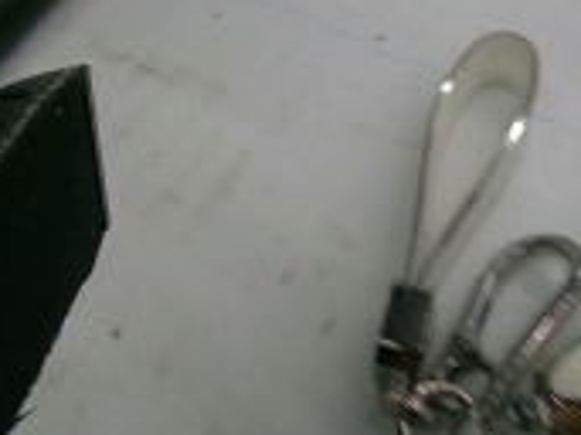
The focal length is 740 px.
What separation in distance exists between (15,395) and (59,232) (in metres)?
0.021

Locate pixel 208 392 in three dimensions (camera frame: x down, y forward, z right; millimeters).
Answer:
(34, 151, -16)

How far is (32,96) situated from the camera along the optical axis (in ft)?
0.312

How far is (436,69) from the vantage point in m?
0.197

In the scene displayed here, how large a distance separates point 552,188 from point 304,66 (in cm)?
7.4

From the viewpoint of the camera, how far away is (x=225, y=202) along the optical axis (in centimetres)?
17.8

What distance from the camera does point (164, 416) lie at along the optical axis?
14.9 centimetres

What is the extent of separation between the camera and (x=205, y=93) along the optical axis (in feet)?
0.656

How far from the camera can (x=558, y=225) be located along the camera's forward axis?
0.165m

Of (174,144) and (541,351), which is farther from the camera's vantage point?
(174,144)

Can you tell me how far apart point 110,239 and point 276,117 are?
0.172ft

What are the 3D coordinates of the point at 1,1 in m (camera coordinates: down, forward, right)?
(-0.061, 0.207, -0.082)

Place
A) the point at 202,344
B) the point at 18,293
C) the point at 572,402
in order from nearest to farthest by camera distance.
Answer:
the point at 18,293
the point at 572,402
the point at 202,344

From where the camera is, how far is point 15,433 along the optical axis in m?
0.149

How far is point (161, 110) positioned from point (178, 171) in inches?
0.87

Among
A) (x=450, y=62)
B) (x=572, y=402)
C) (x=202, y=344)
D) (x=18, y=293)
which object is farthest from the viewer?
(x=450, y=62)

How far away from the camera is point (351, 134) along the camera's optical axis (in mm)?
187

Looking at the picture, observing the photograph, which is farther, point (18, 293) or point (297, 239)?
point (297, 239)

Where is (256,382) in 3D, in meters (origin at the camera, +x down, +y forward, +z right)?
(0.033, 0.152, -0.007)

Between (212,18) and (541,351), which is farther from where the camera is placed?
(212,18)

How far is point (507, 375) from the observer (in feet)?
0.452

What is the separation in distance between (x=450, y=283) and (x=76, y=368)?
3.12 inches

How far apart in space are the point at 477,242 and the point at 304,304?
41mm
